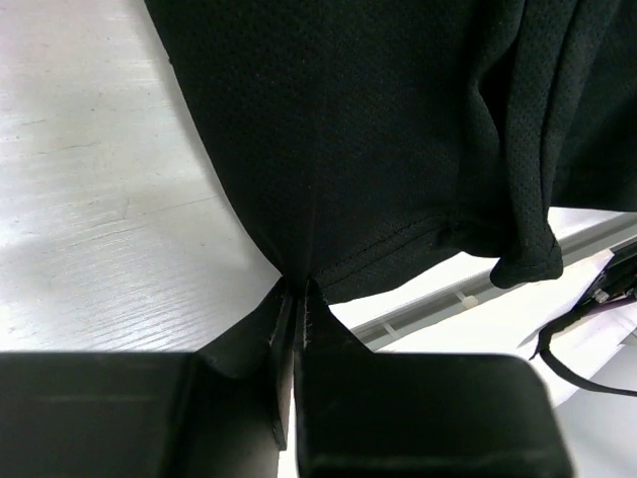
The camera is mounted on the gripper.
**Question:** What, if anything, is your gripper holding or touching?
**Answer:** My gripper is holding the edge of a piece of black fabric.

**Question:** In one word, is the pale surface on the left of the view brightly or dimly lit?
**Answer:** Brightly

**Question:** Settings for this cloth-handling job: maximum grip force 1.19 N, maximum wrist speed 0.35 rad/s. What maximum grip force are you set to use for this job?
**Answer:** The maximum grip force is set to 1.19 N.

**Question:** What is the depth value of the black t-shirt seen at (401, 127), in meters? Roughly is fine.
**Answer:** 0.14 m

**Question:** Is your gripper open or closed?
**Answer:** Closed, pinching fabric

